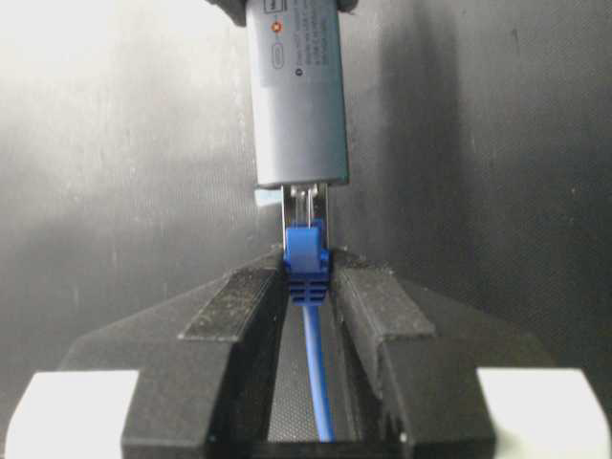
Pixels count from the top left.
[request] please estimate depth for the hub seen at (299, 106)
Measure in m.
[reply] 0.157 m
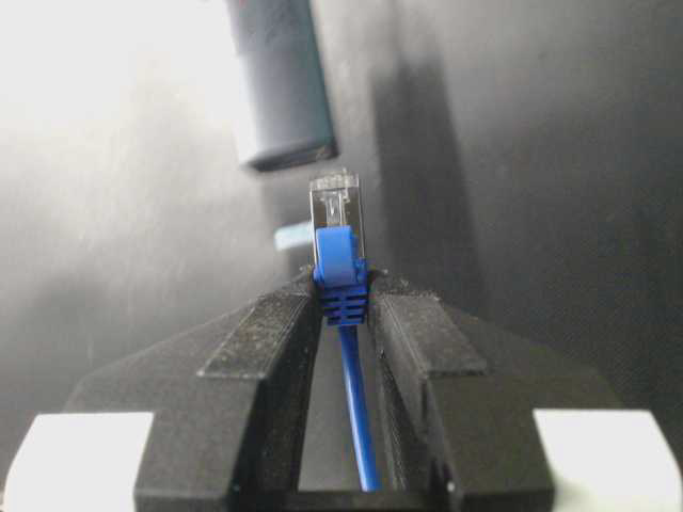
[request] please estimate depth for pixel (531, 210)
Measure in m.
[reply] 0.223 m
